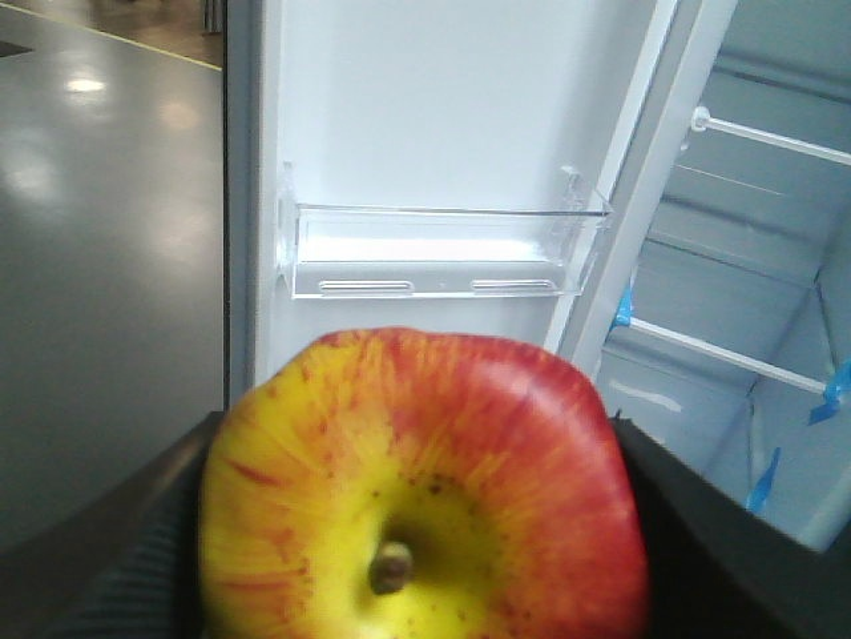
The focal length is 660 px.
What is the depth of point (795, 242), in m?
1.13
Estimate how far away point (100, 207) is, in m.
2.77
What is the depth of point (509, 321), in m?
0.70
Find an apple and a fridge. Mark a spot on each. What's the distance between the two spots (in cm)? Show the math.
Apple: pixel (418, 485), depth: about 9.3 cm
Fridge: pixel (607, 183), depth: about 59.9 cm
Difference across the image: about 21.3 cm
Depth difference = 59.9 - 9.3 = 50.6 cm
Distance = sqrt(difference across the image^2 + depth difference^2) = sqrt(21.3^2 + 50.6^2) = 54.9 cm
